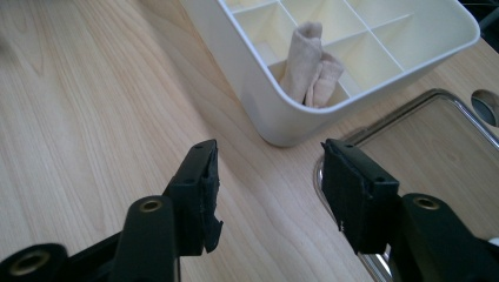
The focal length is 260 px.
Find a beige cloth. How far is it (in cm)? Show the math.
Location: (314, 69)
Opposite edges: (288, 57), (341, 71)
Size in the image = √((341 - 288)² + (71 - 57)²) = 55 px
Actual size ≈ 4.0 cm
Distance from the camera = focal length · actual size / size in the image = 260 · 4.0 / 55 = 18.9 cm
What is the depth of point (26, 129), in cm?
19.3
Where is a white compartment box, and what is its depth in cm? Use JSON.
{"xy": [390, 38], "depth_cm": 26.8}
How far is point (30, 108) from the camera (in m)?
0.20
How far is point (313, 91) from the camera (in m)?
0.18
